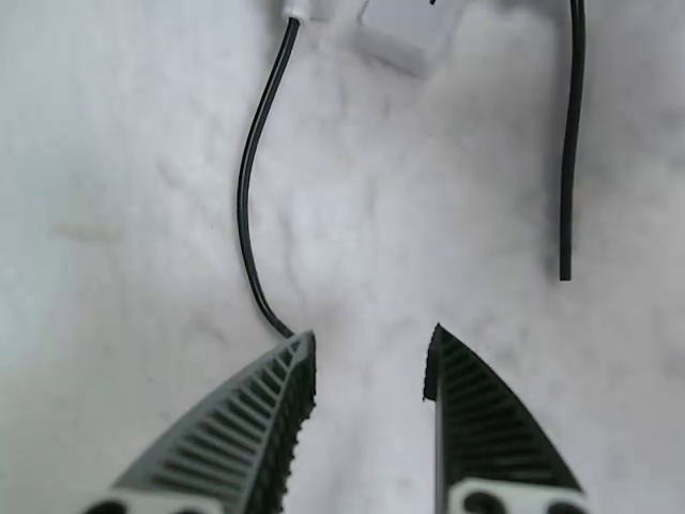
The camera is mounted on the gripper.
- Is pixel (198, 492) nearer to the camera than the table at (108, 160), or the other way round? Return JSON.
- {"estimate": "pixel (198, 492)"}
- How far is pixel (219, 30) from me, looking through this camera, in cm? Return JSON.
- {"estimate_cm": 19.3}
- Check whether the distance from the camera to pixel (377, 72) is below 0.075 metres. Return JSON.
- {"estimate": false}
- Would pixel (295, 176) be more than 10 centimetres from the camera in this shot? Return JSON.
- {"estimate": true}
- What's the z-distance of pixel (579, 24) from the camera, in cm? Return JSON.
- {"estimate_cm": 16.4}
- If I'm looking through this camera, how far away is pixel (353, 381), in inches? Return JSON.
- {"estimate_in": 6.7}
